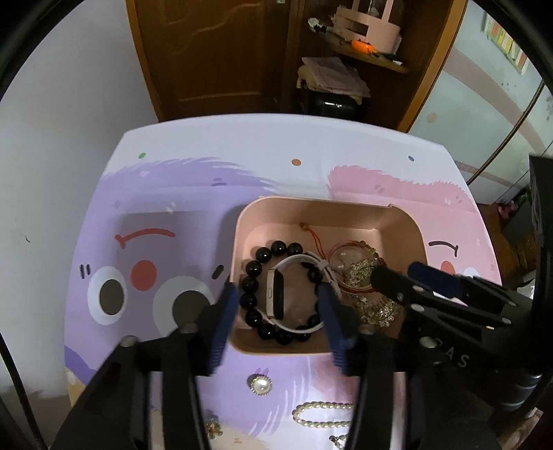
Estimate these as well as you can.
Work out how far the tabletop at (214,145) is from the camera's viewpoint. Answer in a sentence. The camera is separated from the tabletop at (214,145) by 0.269 m.
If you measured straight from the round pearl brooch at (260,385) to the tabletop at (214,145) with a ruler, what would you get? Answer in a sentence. Measured point to point, the round pearl brooch at (260,385) and the tabletop at (214,145) are 0.289 m apart.
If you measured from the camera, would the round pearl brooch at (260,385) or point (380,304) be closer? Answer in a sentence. The round pearl brooch at (260,385) and point (380,304) differ in depth, and the closer of them is the round pearl brooch at (260,385).
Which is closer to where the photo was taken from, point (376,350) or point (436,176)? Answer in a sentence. Comparing how far point (376,350) and point (436,176) are from the camera, the nearer is point (376,350).
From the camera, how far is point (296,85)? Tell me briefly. The image puts point (296,85) at a depth of 1.049 m.
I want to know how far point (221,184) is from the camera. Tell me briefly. Point (221,184) sits 0.241 m from the camera.
